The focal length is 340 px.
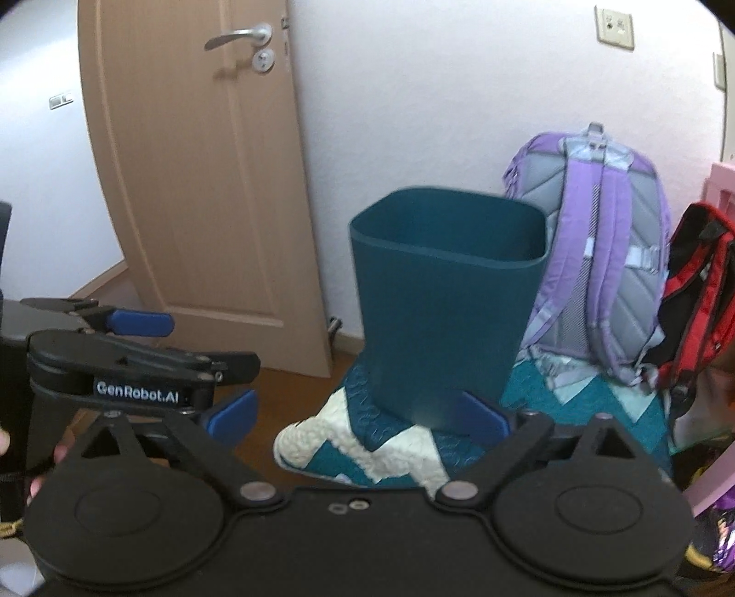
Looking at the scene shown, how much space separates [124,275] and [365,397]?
7.158 ft

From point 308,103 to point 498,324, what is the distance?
728 mm

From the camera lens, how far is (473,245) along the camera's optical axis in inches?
19.56

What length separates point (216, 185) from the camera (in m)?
0.774

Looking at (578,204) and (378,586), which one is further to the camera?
(578,204)

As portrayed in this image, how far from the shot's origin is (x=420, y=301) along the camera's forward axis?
13.44 inches

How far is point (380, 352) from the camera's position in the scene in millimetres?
428

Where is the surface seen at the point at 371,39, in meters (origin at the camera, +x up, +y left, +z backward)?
(0.607, -0.020, -0.581)

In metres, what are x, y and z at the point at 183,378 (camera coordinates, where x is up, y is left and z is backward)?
(-0.026, 0.070, -0.118)

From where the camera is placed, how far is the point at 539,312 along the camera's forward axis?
541 millimetres

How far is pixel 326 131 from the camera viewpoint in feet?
2.513

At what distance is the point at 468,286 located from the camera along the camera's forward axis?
305 mm

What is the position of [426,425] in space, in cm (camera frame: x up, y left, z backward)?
(-16.3, -9.3, -47.1)

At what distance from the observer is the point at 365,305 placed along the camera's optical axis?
1.309 ft

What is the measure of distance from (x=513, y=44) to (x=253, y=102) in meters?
0.566

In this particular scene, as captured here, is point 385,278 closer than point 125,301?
Yes

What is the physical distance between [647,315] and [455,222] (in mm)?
400

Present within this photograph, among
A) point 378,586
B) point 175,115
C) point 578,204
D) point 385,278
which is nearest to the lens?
point 378,586

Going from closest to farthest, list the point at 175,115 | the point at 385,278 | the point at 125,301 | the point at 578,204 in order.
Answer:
the point at 385,278
the point at 578,204
the point at 175,115
the point at 125,301

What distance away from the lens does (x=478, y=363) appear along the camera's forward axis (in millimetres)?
363

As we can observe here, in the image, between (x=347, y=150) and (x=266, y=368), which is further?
(x=266, y=368)

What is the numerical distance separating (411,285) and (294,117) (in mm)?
551

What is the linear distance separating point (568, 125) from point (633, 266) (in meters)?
0.312
